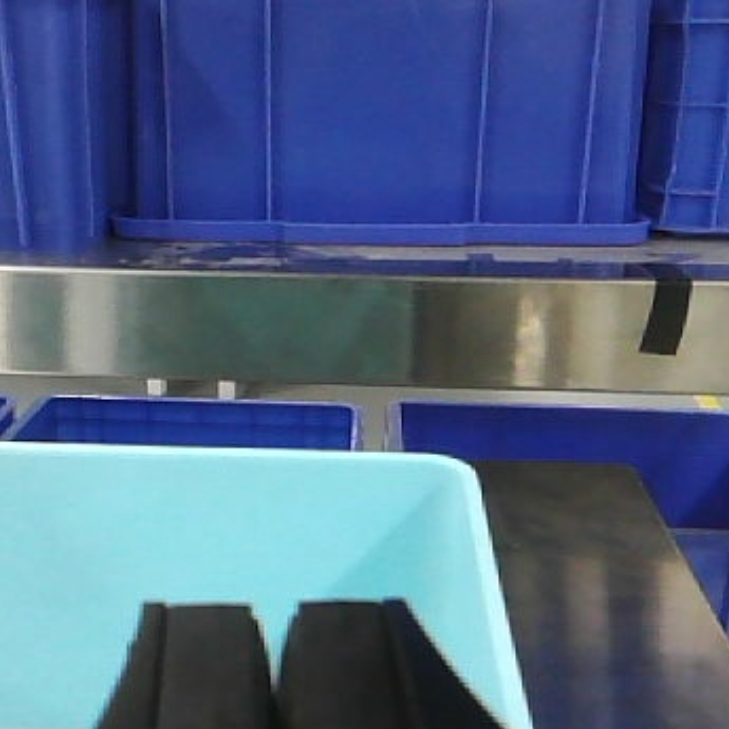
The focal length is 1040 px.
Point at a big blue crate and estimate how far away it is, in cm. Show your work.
Position in the image: (324, 100)
Endpoints: (136, 101), (639, 101)
Span in pixels = 639 - 136 = 503 px
Physical span ≈ 32.4 cm
Distance = focal length · physical span / span in pixels = 1040 · 32.4 / 503 = 67.0 cm
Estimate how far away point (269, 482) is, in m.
0.316
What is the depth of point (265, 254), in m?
0.608
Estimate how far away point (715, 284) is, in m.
0.505
